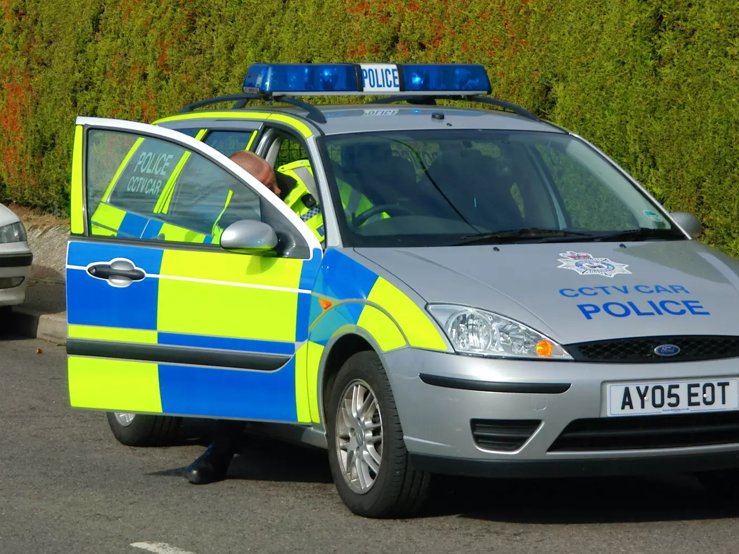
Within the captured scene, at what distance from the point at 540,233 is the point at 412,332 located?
5.68 feet

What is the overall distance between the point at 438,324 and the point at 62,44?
26168mm

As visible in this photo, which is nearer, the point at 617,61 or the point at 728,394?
the point at 728,394

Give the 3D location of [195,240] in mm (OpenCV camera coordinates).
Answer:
(-761, -161, 11923)

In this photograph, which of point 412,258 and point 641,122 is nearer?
point 412,258

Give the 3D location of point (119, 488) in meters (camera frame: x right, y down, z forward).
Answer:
(-1.09, 0.92, 11.90)

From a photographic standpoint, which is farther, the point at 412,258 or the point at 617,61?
the point at 617,61

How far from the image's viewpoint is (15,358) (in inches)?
801

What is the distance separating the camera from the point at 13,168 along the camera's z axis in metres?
37.8

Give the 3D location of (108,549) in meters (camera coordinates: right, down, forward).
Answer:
(-0.94, 0.98, 9.80)

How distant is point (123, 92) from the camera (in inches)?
1266

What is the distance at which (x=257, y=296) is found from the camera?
1108 centimetres

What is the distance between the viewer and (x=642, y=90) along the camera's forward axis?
60.5 feet

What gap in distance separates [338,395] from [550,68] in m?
9.83

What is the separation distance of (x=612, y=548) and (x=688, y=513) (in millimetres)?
1282

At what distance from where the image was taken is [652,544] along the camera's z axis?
9811mm

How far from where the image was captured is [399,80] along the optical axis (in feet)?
45.2

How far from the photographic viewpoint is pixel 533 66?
66.5 feet

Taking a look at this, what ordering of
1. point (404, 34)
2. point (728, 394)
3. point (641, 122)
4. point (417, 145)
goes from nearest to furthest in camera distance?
point (728, 394)
point (417, 145)
point (641, 122)
point (404, 34)

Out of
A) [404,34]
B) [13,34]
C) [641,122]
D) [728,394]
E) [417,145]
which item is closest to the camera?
[728,394]

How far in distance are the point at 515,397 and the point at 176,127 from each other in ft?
16.8

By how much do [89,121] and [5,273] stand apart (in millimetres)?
9758

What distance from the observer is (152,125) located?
12.6 meters
